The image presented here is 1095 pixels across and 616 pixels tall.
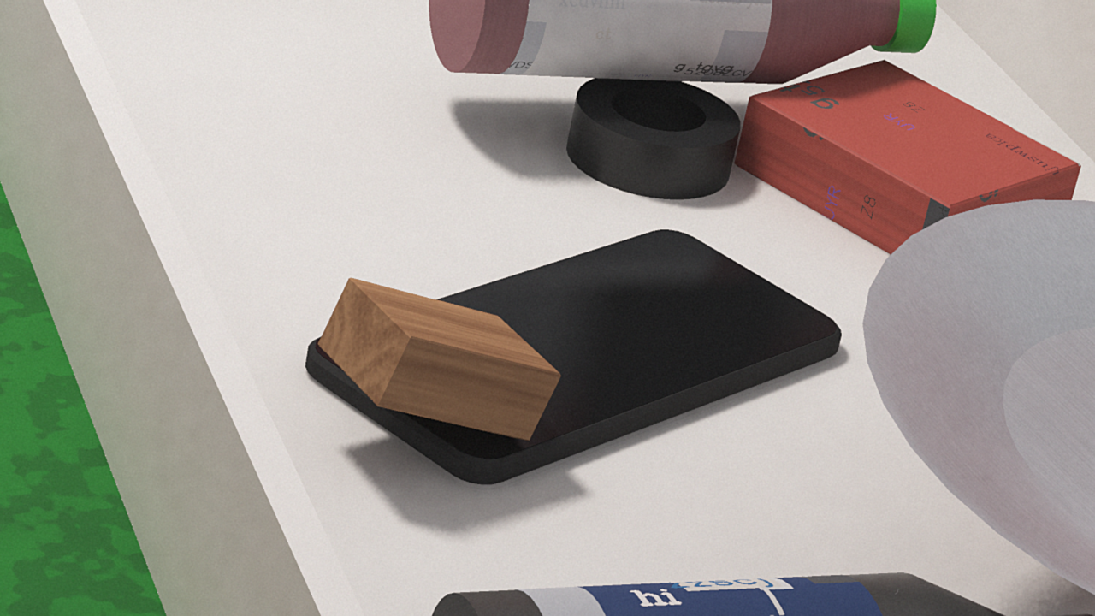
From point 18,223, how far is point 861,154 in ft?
0.90

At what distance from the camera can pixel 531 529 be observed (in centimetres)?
83.8

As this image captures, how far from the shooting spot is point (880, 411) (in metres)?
0.93

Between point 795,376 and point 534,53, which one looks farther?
point 534,53

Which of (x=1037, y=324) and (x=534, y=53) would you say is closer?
(x=1037, y=324)

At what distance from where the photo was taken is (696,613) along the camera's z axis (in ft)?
2.35

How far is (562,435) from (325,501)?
74mm

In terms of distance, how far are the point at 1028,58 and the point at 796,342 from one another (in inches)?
10.33

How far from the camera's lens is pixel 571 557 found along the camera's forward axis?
82.9 centimetres

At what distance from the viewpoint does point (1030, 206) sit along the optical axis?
86.8cm

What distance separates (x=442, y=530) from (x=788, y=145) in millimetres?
262

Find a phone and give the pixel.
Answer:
[616,349]

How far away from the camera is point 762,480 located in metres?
0.88

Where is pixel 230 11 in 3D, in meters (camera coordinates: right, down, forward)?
(-0.111, -0.103, 1.100)

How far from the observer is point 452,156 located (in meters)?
1.03

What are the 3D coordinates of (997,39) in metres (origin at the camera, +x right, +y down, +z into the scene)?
(0.168, -0.100, 1.179)

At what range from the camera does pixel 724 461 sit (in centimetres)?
88.6

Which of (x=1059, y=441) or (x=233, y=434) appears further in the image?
(x=1059, y=441)
